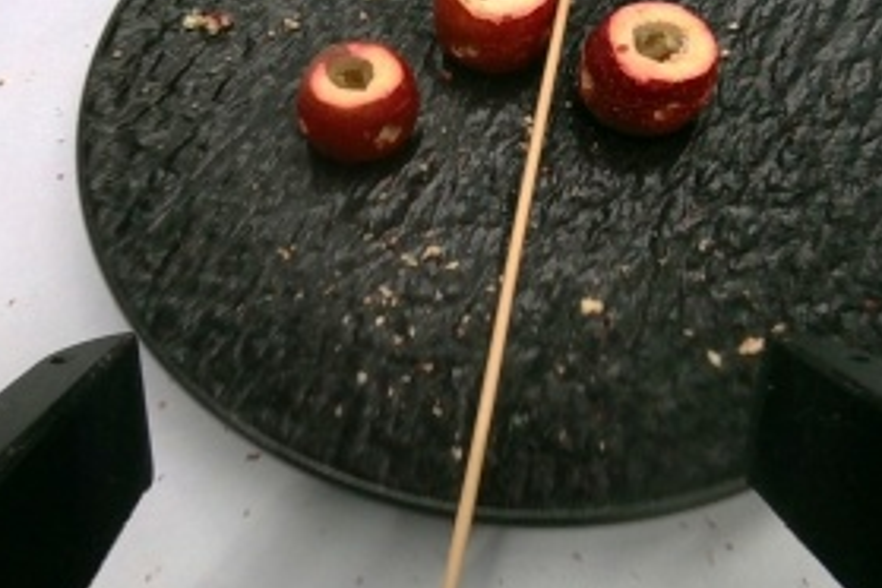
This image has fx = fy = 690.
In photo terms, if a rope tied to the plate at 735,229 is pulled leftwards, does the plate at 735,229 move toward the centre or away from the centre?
toward the centre

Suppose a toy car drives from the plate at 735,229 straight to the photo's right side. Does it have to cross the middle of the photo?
no

